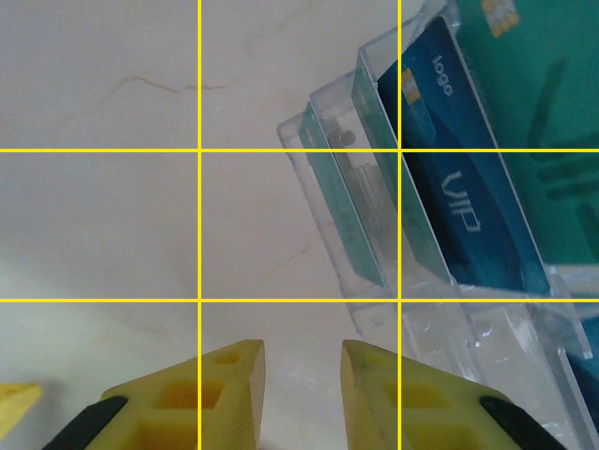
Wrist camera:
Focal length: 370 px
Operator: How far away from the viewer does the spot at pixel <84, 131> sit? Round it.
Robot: The depth is 25 cm.
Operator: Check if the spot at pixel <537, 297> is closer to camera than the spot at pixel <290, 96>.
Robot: Yes
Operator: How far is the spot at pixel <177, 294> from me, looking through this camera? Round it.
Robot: Somewhere near 24 cm.
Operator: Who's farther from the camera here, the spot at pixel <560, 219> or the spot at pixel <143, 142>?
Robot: That's the spot at pixel <143, 142>.
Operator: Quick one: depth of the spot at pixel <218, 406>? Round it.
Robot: 6 cm from the camera.
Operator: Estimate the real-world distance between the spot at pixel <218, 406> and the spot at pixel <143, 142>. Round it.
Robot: Estimated: 21 cm.
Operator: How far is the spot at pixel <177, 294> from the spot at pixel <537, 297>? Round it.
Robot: About 20 cm, straight-line.
